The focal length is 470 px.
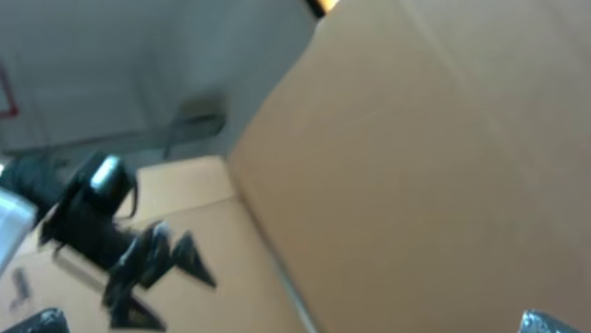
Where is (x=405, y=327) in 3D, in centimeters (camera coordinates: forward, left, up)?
(85.7, -20.1, -29.6)

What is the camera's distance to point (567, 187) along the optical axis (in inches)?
23.49

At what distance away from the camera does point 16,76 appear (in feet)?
9.999

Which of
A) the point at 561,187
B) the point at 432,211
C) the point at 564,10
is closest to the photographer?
the point at 564,10

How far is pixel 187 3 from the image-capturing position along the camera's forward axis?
3.238 metres

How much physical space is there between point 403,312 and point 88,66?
3.105m

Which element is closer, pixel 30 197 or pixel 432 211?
pixel 30 197

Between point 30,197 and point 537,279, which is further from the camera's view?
point 537,279

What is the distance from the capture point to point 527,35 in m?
0.587

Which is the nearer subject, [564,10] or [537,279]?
[564,10]

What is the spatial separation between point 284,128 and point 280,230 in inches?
9.60

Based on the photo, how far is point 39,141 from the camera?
3267 millimetres

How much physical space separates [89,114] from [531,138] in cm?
348.7

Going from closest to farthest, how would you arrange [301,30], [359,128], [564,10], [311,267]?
[564,10]
[359,128]
[311,267]
[301,30]

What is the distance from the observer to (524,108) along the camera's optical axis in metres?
0.611

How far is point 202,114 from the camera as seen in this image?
3450 mm

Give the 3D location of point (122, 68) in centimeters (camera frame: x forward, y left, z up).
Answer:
(348.4, 130.3, 74.1)

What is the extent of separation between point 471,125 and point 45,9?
275.0cm

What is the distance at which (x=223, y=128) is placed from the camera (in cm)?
342.6

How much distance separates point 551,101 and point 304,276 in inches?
24.87

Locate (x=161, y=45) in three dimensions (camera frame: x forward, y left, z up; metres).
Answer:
(3.546, 1.028, 0.930)

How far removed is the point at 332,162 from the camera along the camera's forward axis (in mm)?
890

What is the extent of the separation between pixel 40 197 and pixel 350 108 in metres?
0.512
